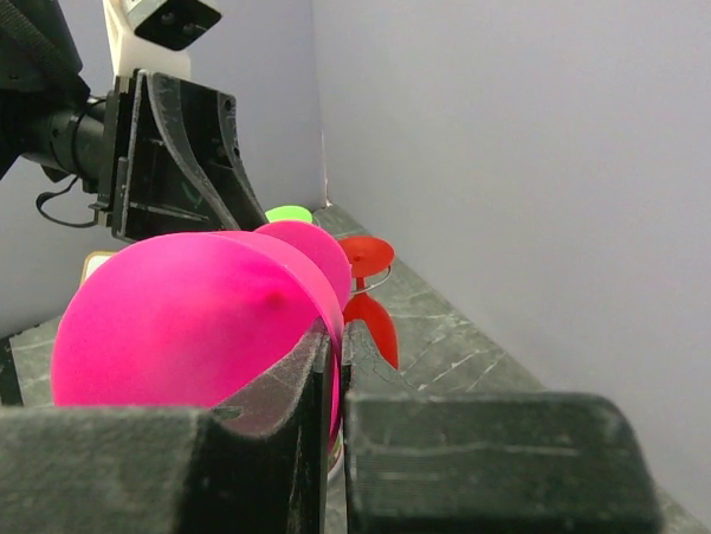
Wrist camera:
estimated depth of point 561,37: 0.510 metres.
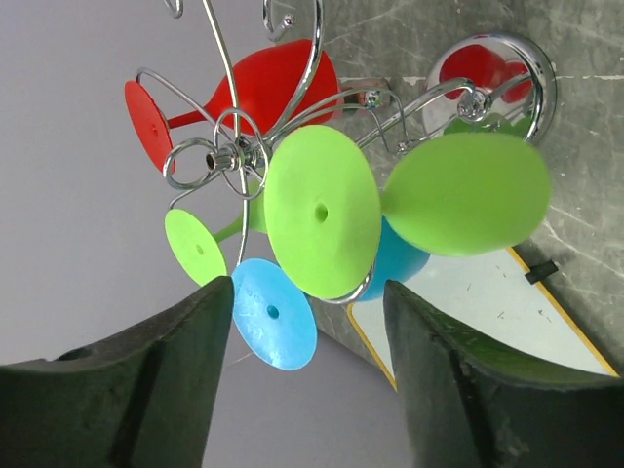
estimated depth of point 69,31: 0.472 metres.
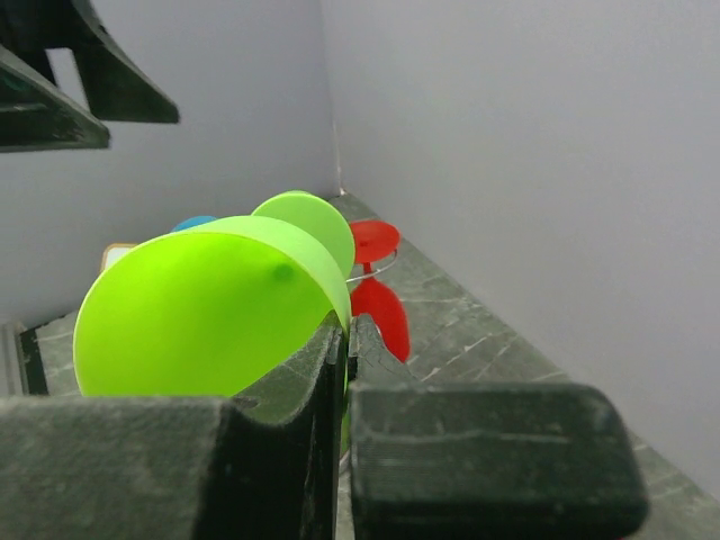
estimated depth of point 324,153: 1.022 metres.
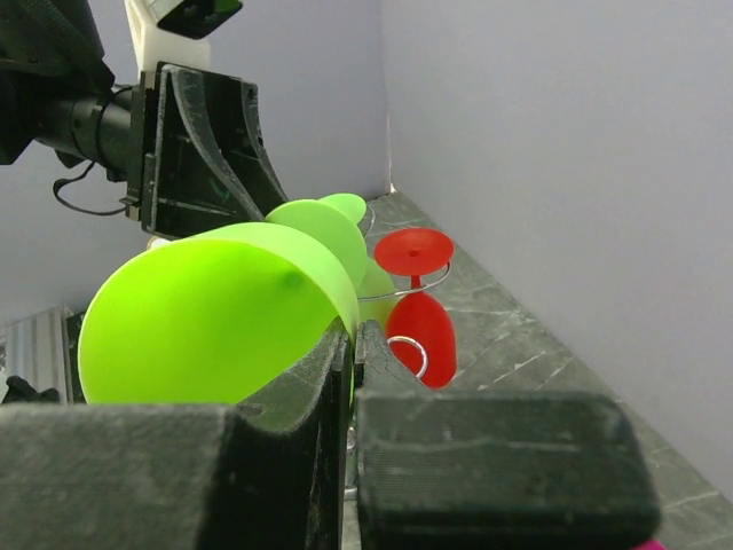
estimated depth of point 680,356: 0.549 metres.
